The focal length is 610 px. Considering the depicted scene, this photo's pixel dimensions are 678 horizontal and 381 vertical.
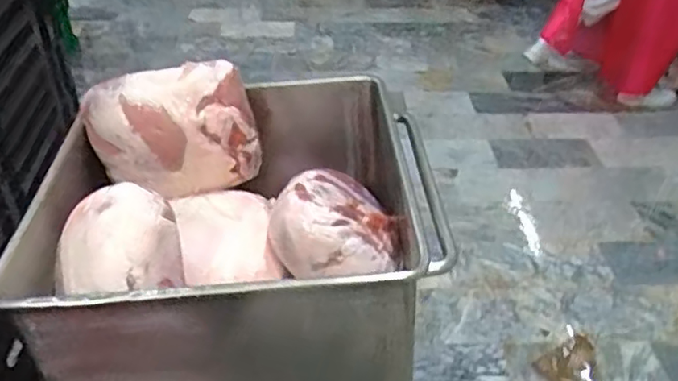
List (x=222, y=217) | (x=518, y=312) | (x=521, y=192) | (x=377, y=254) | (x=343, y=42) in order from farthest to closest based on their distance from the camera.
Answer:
(x=343, y=42), (x=521, y=192), (x=518, y=312), (x=222, y=217), (x=377, y=254)

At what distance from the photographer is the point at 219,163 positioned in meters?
1.256

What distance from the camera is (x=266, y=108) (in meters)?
1.360

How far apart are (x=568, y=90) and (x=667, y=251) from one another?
80.1 cm

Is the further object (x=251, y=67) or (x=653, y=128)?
(x=251, y=67)

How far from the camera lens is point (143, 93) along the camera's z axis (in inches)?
46.68

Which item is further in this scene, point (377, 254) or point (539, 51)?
point (539, 51)

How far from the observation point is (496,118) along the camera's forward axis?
233.1cm

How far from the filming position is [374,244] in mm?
1071

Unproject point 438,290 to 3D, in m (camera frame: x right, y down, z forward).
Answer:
(0.278, 0.279, 1.712)

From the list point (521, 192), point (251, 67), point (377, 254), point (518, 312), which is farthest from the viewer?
point (251, 67)

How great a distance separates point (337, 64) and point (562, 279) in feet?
4.407

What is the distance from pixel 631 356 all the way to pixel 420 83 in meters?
1.358

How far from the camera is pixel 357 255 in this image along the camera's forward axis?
3.465 feet

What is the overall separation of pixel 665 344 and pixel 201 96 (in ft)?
4.149

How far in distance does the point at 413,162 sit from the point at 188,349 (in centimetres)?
49.1

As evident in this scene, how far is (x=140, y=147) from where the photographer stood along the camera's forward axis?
3.919 ft

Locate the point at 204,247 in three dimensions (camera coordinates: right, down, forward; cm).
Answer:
(-27.2, 11.5, 123.6)

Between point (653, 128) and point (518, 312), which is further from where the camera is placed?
point (653, 128)

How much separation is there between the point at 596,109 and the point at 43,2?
1.846 meters

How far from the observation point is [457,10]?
2774mm

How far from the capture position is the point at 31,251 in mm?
1123

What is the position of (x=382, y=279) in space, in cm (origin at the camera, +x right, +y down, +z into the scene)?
(6.0, 12.5, 85.6)
